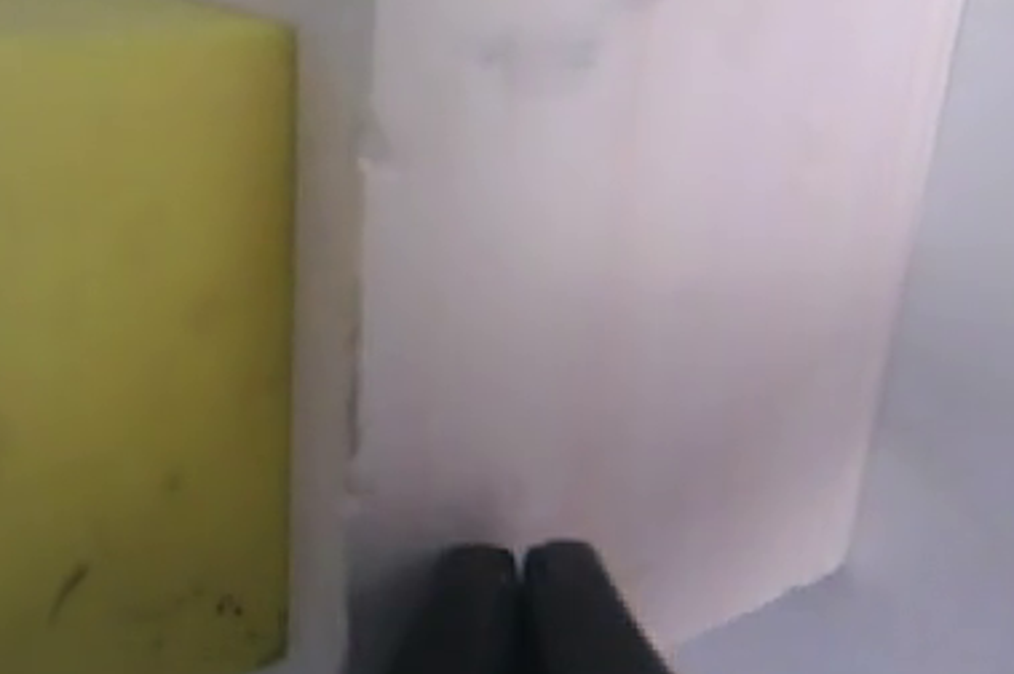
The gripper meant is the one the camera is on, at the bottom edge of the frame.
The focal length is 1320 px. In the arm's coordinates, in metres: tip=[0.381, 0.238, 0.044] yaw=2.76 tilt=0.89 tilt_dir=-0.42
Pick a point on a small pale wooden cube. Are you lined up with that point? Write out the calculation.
Small pale wooden cube: at (619, 129)
Going straight down, the gripper lands at: (932, 457)
Error right in the image ≈ -0.007 m
Error up in the image ≈ 0.045 m
Image right, in the arm's axes = (cos(yaw), sin(yaw)) = (cos(2.76), sin(2.76)) = (-0.928, 0.372)
Image up, in the arm's axes = (-sin(yaw), cos(yaw)) = (-0.372, -0.928)
Move = error right × image right + error up × image up = -0.007 × (-0.928, 0.372) + 0.045 × (-0.372, -0.928) = (-0.010, -0.044) m
Target = tip + move = (0.381, 0.238) + (-0.010, -0.044) = (0.371, 0.194) m
Length of the move = √((-0.010)² + (-0.044)²) = 0.045 m
Lined up (within 0.02 m)? 0.045 ≥ 0.02, so no
